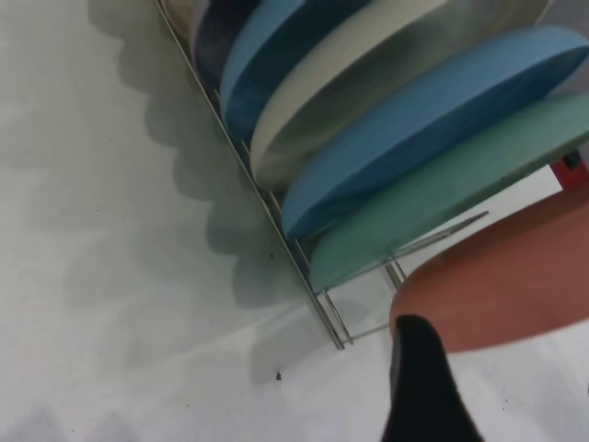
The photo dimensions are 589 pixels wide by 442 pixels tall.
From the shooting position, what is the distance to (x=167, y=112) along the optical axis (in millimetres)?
354

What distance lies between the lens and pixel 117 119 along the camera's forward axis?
0.330 meters

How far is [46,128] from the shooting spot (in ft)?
0.986

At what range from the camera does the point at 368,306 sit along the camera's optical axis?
40.9cm

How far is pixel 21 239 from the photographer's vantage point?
0.274m

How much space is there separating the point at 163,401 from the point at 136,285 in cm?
6.2

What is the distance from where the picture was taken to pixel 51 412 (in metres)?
0.257

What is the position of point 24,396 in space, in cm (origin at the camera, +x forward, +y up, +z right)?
(25.2, -7.5, -12.2)

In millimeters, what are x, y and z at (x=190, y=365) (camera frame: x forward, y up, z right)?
(306, -74, -60)

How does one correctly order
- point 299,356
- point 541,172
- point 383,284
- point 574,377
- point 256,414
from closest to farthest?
point 256,414
point 299,356
point 383,284
point 574,377
point 541,172

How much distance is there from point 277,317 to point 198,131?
0.426 feet

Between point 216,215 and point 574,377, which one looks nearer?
point 216,215

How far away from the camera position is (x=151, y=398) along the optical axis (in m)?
0.287

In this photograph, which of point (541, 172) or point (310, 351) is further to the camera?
point (541, 172)

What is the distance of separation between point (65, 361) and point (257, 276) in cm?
12.5

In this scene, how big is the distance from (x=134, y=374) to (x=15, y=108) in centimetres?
15.0

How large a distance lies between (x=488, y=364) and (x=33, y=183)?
0.376 m

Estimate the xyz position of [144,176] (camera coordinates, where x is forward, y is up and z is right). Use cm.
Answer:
(32.8, 3.0, -9.0)

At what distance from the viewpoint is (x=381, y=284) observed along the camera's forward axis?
426 millimetres

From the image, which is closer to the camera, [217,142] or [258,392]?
[258,392]

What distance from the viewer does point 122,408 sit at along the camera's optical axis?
27.6cm

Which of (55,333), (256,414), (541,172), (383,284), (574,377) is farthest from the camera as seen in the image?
(541,172)

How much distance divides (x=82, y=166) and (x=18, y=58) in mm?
67
